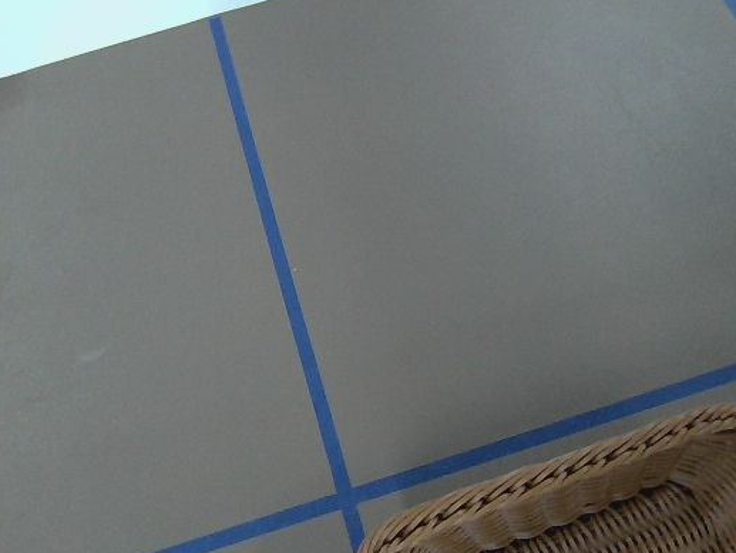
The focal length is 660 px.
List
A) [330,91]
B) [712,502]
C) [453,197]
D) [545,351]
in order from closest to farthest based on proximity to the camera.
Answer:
[712,502] → [545,351] → [453,197] → [330,91]

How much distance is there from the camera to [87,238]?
0.490 m

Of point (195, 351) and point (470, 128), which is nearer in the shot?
point (195, 351)

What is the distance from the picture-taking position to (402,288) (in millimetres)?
465

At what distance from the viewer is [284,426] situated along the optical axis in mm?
433

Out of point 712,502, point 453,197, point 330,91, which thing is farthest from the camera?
point 330,91

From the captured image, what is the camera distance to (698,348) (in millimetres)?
441

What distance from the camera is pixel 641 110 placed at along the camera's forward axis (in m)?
0.508

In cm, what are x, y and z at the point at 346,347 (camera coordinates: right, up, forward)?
(-1.5, -4.8, 45.1)

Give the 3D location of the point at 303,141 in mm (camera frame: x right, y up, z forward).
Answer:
(-50, 104, 512)

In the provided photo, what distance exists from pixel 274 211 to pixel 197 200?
0.198ft

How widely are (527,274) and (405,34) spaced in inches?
8.90

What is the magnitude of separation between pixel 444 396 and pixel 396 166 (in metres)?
0.177

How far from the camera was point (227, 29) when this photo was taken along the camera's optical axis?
554mm

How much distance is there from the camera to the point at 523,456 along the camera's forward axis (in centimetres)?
42.0

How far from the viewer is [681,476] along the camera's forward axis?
1.268 ft

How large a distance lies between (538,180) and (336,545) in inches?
11.42

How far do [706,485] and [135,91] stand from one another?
1.618 ft

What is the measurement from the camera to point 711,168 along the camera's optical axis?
0.489 meters

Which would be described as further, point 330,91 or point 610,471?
point 330,91

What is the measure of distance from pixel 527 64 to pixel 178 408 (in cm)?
37.0

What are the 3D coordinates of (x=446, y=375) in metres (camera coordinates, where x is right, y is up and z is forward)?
(0.052, -0.066, 0.441)

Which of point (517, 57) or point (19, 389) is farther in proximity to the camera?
point (517, 57)
